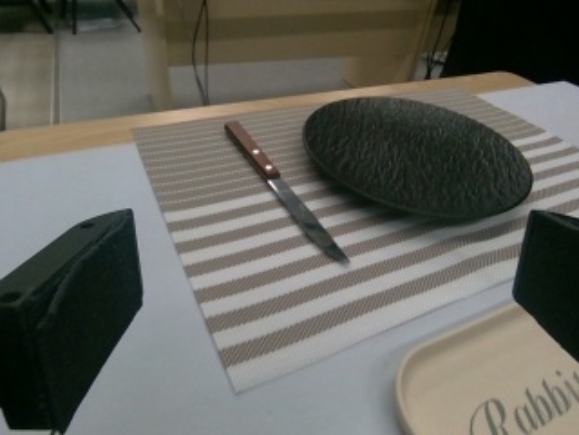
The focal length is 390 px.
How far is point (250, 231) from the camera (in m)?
0.291
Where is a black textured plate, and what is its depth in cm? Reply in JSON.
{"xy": [404, 149], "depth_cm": 38.7}
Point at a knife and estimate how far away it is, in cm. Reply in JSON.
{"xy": [308, 222], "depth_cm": 29.8}
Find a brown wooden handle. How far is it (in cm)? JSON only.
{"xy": [239, 136], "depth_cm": 37.7}
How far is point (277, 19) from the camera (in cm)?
152.6
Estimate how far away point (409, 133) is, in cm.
41.1
